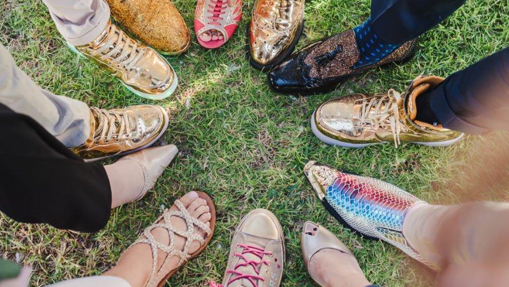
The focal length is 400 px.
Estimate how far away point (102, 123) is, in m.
0.727
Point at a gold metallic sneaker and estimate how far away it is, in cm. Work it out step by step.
Pixel: (380, 119)
Edges: (311, 121), (462, 133)
Span in pixels = √((462 − 311)² + (133 − 121)²) = 151 px
Actual span ≈ 28.5 cm
Depth = focal length × actual span / span in pixels = 400 × 28.5 / 151 = 75.5 cm
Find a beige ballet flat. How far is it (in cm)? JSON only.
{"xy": [318, 245], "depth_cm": 74.4}
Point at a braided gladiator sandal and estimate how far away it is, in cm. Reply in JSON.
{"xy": [171, 247], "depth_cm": 73.2}
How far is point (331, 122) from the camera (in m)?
0.772
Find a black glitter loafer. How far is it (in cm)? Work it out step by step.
Pixel: (328, 64)
Edges: (268, 81), (415, 43)
Span in pixels = √((415 − 268)² + (81 − 43)²) = 152 px
Actual span ≈ 29.6 cm
Depth = focal length × actual span / span in pixels = 400 × 29.6 / 152 = 77.9 cm
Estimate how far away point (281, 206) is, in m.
0.796
